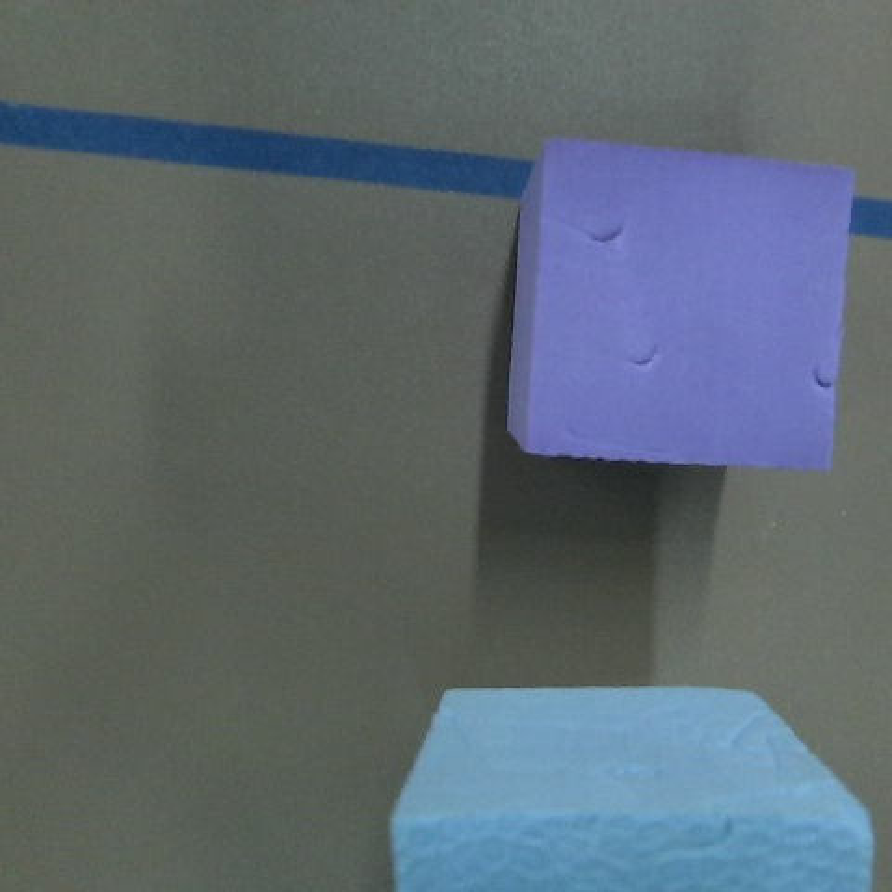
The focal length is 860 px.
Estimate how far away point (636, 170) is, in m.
0.16
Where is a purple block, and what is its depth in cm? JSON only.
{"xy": [681, 307], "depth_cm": 16.4}
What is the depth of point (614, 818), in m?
0.11
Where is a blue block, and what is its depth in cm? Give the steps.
Location: (629, 792)
Endpoints: (402, 789), (846, 789)
Size in pixels = 846 - 402 = 444 px
Actual size: about 6.2 cm
Distance from the camera = focal length * actual size / size in pixels = 860 * 6.2 / 444 = 12.0 cm
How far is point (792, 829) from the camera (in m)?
0.11
